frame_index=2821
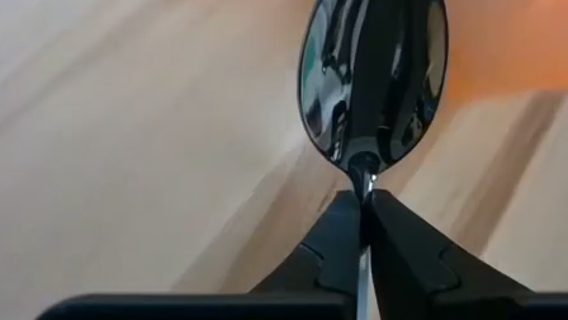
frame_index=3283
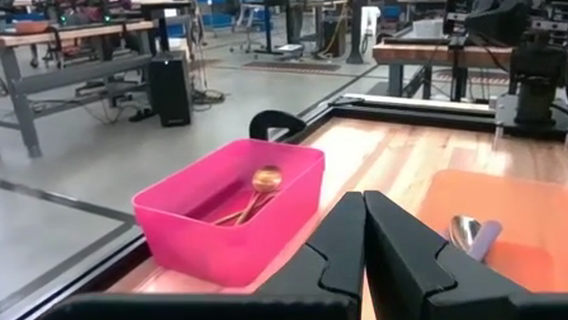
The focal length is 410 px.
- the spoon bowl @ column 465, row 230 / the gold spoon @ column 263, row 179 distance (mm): 238
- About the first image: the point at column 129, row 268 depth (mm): 128
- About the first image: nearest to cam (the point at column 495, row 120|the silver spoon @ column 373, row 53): silver spoon @ column 373, row 53
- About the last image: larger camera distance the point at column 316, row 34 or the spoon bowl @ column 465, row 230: point at column 316, row 34
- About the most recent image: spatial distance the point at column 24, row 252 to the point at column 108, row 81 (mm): 2586
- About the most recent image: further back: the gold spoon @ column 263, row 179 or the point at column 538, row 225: gold spoon @ column 263, row 179
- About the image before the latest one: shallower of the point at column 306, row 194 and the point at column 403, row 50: point at column 403, row 50
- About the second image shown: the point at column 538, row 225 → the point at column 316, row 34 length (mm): 5617
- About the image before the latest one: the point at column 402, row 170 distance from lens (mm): 158
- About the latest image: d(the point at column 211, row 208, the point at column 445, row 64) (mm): 1464
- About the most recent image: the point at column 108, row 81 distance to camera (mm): 4256
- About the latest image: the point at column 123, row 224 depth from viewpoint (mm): 2186
